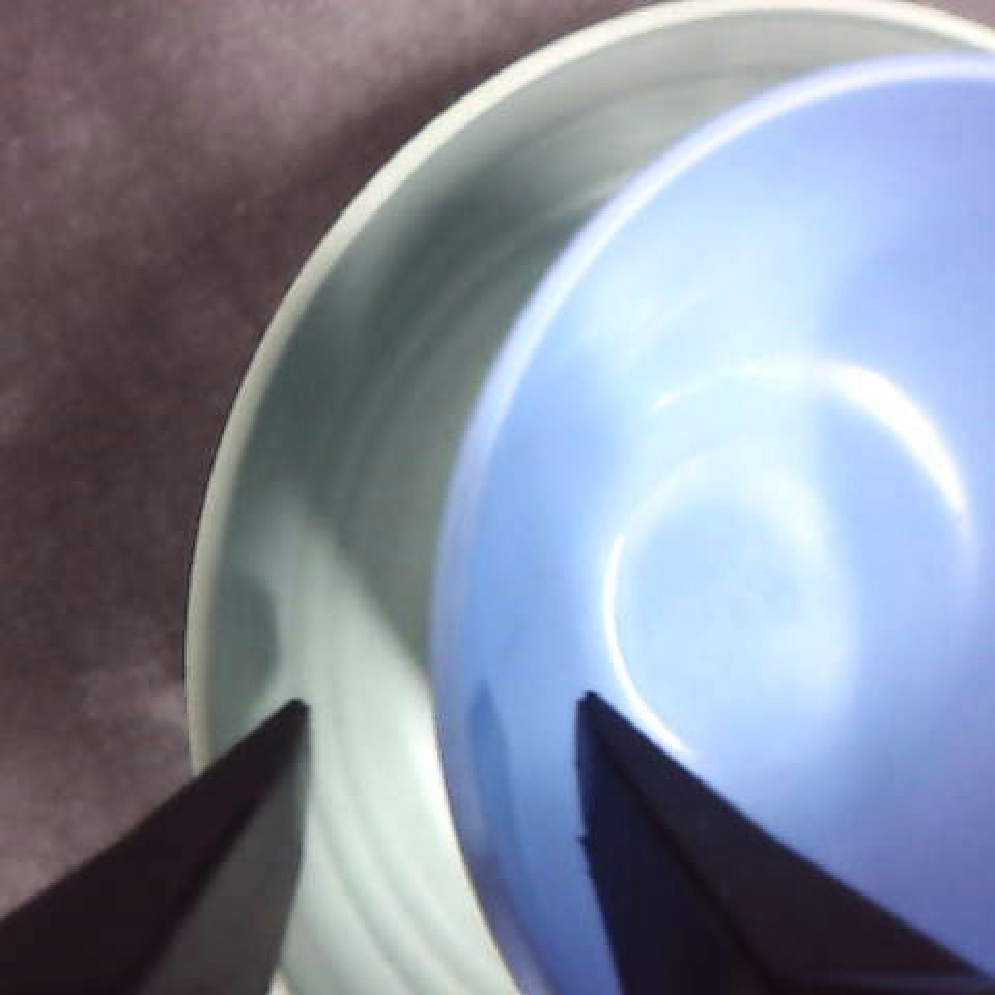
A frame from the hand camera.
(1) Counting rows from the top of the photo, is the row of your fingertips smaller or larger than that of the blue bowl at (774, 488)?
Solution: larger
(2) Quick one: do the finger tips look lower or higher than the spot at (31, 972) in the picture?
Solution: higher
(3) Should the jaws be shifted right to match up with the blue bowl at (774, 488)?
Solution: yes
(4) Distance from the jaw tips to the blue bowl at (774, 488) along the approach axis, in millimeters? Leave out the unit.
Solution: 43
